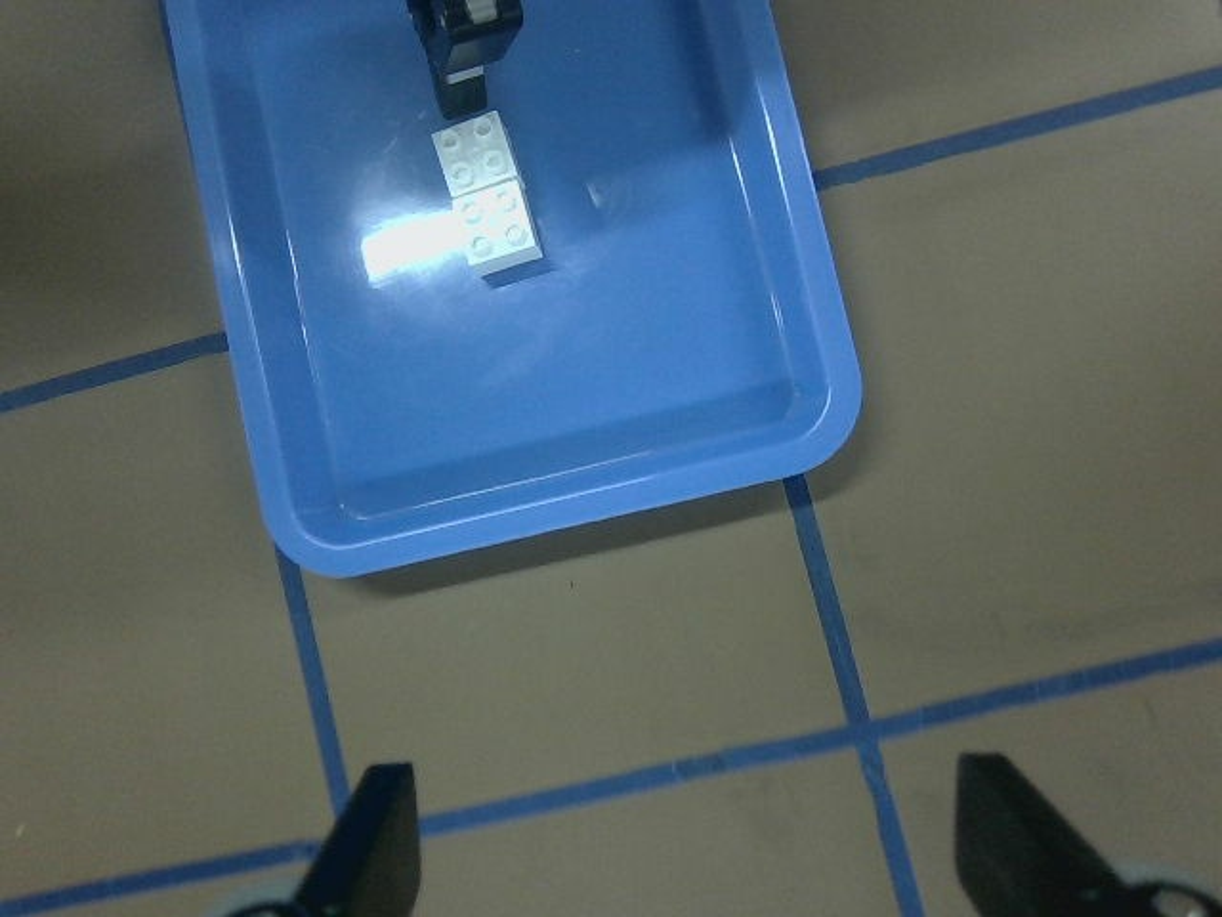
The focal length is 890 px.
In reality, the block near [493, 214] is 3.1 cm wide.
